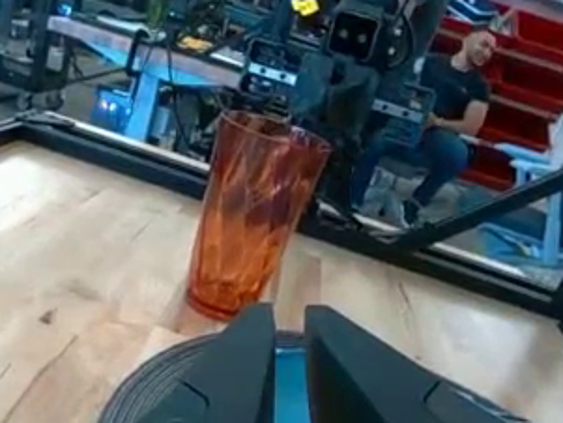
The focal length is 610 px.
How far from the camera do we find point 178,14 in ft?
9.024

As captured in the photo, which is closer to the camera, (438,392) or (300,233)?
(438,392)

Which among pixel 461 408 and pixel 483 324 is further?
pixel 483 324

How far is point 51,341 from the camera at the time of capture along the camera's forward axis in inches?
15.58

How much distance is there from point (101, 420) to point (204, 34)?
2.636 meters

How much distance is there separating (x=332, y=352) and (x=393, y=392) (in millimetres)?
15

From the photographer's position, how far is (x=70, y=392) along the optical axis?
357mm

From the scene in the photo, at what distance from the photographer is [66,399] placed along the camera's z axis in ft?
1.149

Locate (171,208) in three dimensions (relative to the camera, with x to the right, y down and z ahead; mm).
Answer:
(-132, -3, 713)

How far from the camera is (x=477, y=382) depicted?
55.3cm

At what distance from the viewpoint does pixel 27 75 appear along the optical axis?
3.645 meters

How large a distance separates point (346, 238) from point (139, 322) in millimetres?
389

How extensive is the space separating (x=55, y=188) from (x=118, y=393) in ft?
1.158

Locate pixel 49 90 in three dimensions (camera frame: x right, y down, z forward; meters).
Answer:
(-1.428, -0.742, 3.643)

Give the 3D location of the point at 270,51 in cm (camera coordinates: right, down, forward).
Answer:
(-1.2, -15.5, 59.2)

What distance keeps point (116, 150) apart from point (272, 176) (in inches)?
15.62

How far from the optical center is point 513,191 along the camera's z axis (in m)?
0.741

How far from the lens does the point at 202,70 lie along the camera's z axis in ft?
8.230

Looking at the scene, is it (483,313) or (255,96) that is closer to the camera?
(255,96)

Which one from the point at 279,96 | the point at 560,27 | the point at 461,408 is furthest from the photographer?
the point at 560,27

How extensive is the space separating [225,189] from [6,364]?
0.685ft

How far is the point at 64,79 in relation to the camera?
360.8 centimetres

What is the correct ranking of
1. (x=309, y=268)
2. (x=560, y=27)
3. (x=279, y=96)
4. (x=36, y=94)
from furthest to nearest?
(x=560, y=27), (x=36, y=94), (x=309, y=268), (x=279, y=96)
